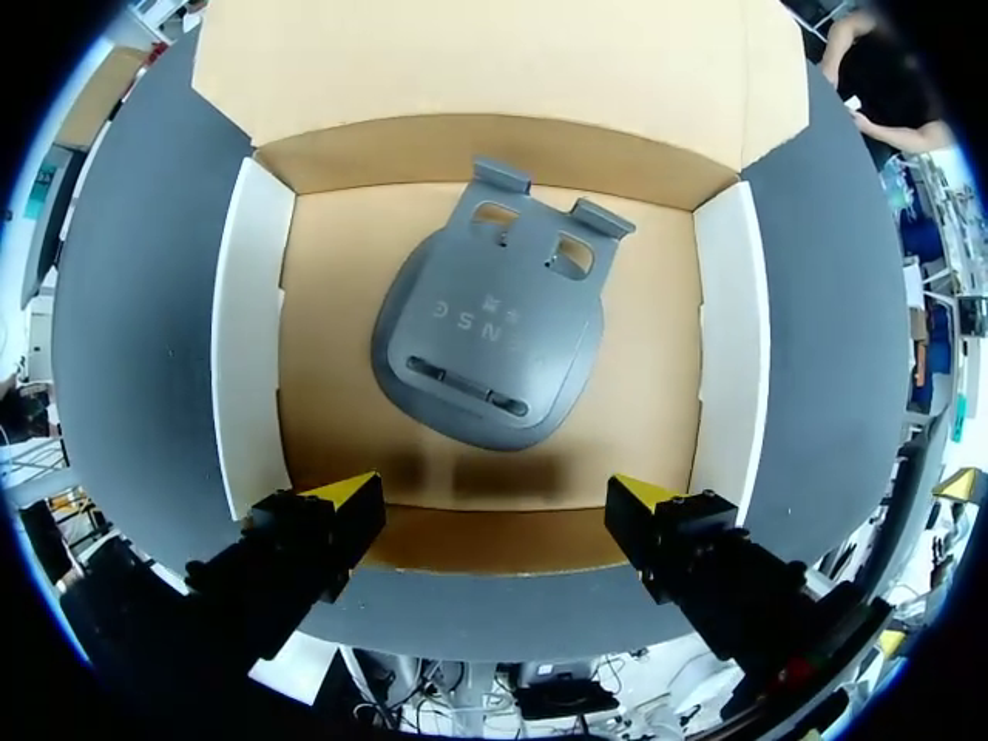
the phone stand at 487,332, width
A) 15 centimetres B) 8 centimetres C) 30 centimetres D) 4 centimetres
B
